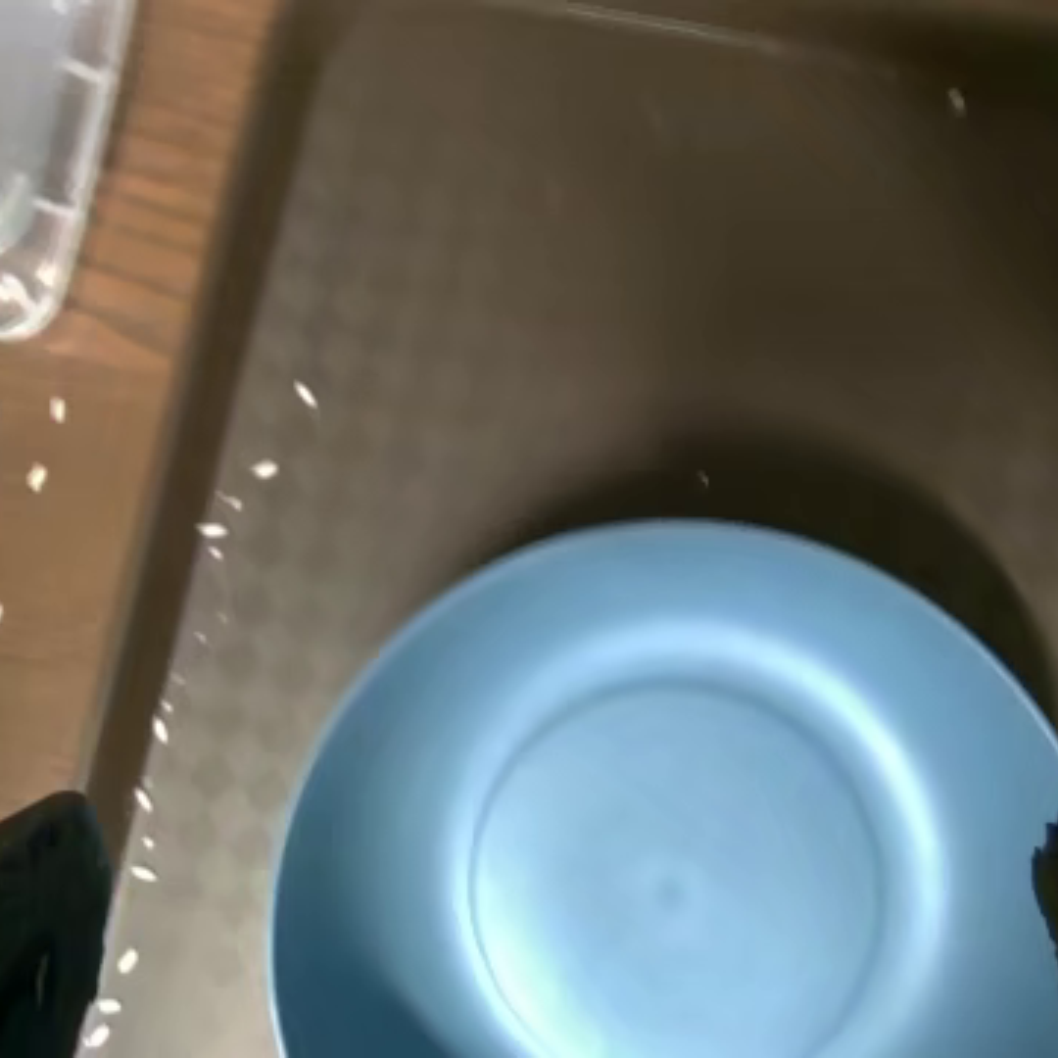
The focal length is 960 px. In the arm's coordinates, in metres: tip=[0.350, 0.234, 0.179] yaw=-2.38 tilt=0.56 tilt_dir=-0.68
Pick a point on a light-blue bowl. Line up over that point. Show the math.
Light-blue bowl: at (689, 780)
Spot straight below the gripper: (613, 723)
Error right in the image ≈ 0.022 m
Error up in the image ≈ -0.016 m
Image right, in the arm's axes = (cos(yaw), sin(yaw)) = (cos(-2.38), sin(-2.38)) = (-0.724, -0.690)
Image up, in the arm's axes = (-sin(yaw), cos(yaw)) = (0.690, -0.724)
Move = error right × image right + error up × image up = 0.022 × (-0.724, -0.690) + (-0.016) × (0.690, -0.724) = (-0.027, -0.004) m
Target = tip + move = (0.350, 0.234) + (-0.027, -0.004) = (0.323, 0.230) m
Length of the move = √((-0.027)² + (-0.004)²) = 0.027 m
Lined up before the move (within 0.02 m)? 0.027 ≥ 0.02, so no
